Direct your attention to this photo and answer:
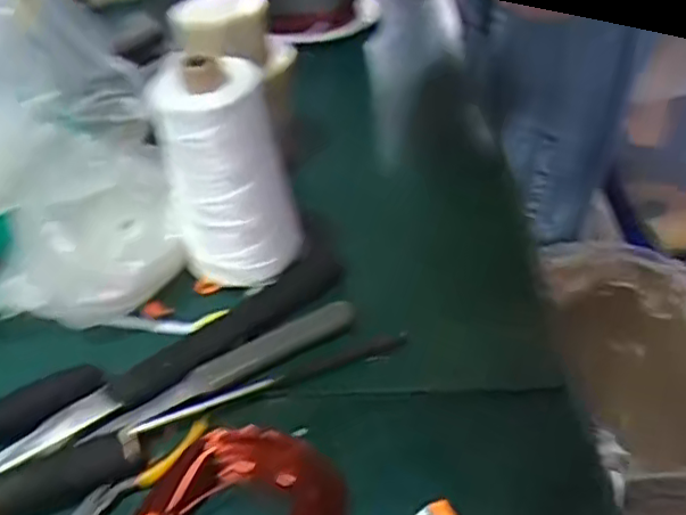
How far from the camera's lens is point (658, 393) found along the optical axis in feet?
3.371

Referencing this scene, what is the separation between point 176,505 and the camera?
387 millimetres

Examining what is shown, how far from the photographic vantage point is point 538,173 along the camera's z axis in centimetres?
103.3

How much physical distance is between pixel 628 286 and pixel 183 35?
28.15 inches

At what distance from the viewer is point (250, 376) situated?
465mm

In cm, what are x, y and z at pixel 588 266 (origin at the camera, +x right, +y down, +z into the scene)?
(34.1, 1.2, 95.4)

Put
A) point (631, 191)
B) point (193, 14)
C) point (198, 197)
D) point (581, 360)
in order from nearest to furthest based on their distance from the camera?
1. point (198, 197)
2. point (193, 14)
3. point (581, 360)
4. point (631, 191)

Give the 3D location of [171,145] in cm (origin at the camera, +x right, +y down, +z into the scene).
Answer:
(-11.9, -7.8, 47.6)

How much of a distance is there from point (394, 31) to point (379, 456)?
26.56 inches

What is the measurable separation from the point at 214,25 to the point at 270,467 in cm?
35.4

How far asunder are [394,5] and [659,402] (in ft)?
2.284

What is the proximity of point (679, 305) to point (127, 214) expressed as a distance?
2.635 ft

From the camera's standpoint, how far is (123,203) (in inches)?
22.66

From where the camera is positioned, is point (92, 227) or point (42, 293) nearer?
point (42, 293)

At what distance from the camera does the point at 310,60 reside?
0.831m

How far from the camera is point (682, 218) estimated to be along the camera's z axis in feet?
3.326

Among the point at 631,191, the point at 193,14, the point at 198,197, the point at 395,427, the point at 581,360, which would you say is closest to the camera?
the point at 395,427

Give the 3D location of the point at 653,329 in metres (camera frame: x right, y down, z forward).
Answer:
(0.445, 0.104, 0.984)

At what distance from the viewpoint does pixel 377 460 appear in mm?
415

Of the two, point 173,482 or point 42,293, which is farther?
point 42,293

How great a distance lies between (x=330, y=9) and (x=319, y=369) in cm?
63.6

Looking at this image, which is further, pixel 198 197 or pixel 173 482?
pixel 198 197

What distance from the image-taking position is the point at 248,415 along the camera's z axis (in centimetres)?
44.0
